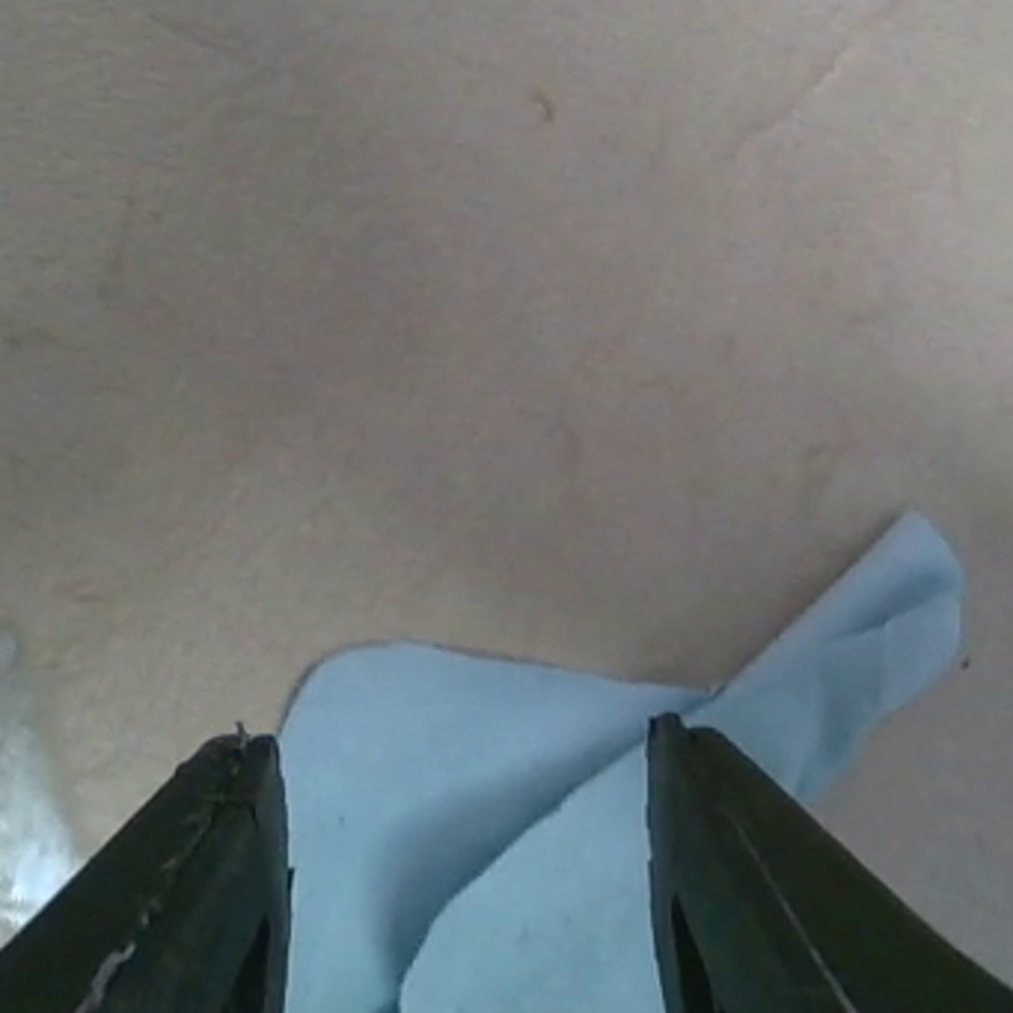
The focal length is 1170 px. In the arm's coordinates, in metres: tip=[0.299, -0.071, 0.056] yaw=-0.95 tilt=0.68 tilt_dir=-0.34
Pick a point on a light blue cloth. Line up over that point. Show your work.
Light blue cloth: at (473, 934)
Spot straight below the gripper: (253, 659)
Error right in the picture ≈ 0.029 m
Error up in the picture ≈ -0.042 m
Picture right, in the arm's axes = (cos(yaw), sin(yaw)) = (cos(-0.95), sin(-0.95)) = (0.582, -0.813)
Picture up, in the arm's axes = (-sin(yaw), cos(yaw)) = (0.813, 0.582)
Move = error right · picture right + error up · picture up = 0.029 · (0.582, -0.813) + (-0.042) · (0.813, 0.582) = (-0.017, -0.048) m
New position = tip + move = (0.299, -0.071) + (-0.017, -0.048) = (0.282, -0.119) m
Length of the move = √((-0.017)² + (-0.048)²) = 0.051 m
Already lined up (within 0.02 m)? 0.051 ≥ 0.02, so no
